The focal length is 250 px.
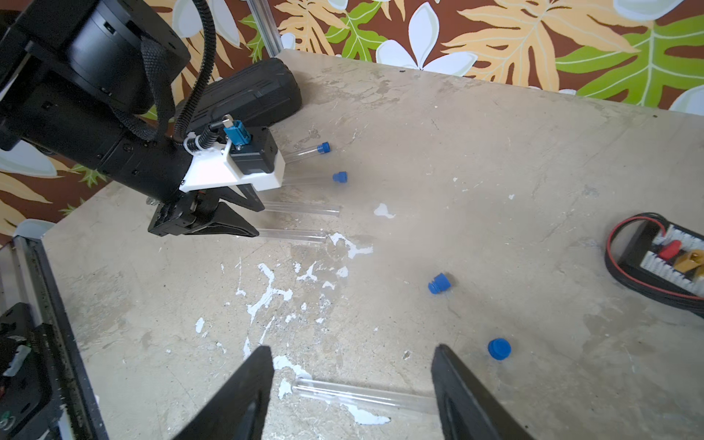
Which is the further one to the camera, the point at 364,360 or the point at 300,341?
the point at 300,341

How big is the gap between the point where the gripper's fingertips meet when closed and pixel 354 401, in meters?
0.18

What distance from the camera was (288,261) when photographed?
33.3 centimetres

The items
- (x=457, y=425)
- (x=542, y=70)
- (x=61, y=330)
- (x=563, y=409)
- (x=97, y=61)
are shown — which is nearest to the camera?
(x=457, y=425)

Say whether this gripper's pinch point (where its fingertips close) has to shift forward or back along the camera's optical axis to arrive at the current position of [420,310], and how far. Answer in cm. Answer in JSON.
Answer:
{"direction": "forward", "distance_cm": 17.1}

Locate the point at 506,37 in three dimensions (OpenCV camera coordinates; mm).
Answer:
(259, -280, 408)

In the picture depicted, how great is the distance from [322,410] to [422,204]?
249 millimetres

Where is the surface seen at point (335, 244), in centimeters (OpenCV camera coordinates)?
(-2.0, 3.2, 33.3)

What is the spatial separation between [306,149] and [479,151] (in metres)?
0.29

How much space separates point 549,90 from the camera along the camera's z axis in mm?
421

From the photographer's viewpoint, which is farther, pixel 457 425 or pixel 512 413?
pixel 512 413

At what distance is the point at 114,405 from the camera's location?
281mm

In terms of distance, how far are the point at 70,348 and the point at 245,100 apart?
0.44 meters

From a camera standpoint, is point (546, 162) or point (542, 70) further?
point (542, 70)

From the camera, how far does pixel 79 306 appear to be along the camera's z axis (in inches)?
14.55

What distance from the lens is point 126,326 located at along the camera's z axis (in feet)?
1.09

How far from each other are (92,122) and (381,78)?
1.590ft

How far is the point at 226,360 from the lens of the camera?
28.1 centimetres

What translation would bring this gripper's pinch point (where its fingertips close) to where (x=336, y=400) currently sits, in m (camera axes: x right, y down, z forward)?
(-0.014, 0.113, 0.143)

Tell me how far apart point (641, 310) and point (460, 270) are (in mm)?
154

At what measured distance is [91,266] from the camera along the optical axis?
40.9cm

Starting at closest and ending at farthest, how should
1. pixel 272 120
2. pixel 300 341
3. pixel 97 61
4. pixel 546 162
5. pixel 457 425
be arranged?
pixel 457 425
pixel 97 61
pixel 300 341
pixel 546 162
pixel 272 120

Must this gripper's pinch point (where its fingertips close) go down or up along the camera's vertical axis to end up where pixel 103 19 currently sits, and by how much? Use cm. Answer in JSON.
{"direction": "up", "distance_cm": 16.7}

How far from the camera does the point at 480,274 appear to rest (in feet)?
0.89

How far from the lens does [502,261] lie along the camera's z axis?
0.28 metres

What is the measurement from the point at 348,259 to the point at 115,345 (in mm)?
323

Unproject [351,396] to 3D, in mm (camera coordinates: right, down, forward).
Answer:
(1, 160, 237)
